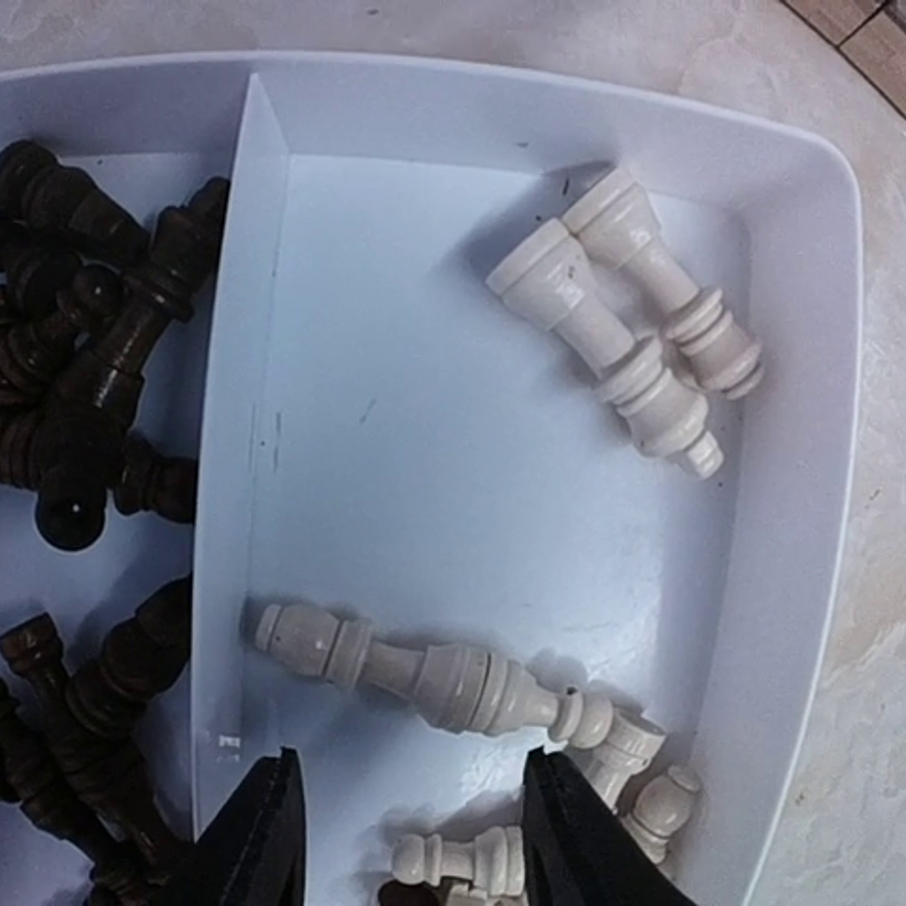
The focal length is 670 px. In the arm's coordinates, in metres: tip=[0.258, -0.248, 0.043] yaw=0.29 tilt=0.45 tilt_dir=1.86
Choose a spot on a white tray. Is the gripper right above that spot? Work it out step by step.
White tray: pixel (416, 467)
Spot straight below the gripper: (411, 722)
Gap right in the image ~ 0.002 m
Gap up in the image ~ 0.048 m
Image right, in the arm's axes = (cos(yaw), sin(yaw)) = (cos(0.29), sin(0.29)) = (0.958, 0.286)
Image up, in the arm's axes = (-sin(yaw), cos(yaw)) = (-0.286, 0.958)
Move = gap right * image right + gap up * image up = 0.002 * (0.958, 0.286) + 0.048 * (-0.286, 0.958) = (-0.012, 0.047) m
Target = tip + move = (0.258, -0.248) + (-0.012, 0.047) = (0.246, -0.201) m
Length of the move = sqrt((-0.012)**2 + 0.047**2) = 0.049 m
Lined up (within 0.02 m)? 0.049 >= 0.02, so no
